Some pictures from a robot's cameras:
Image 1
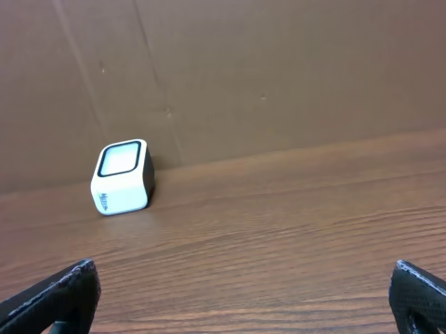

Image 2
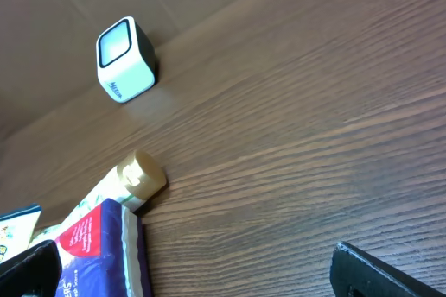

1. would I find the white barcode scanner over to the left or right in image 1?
Left.
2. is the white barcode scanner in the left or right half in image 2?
Left.
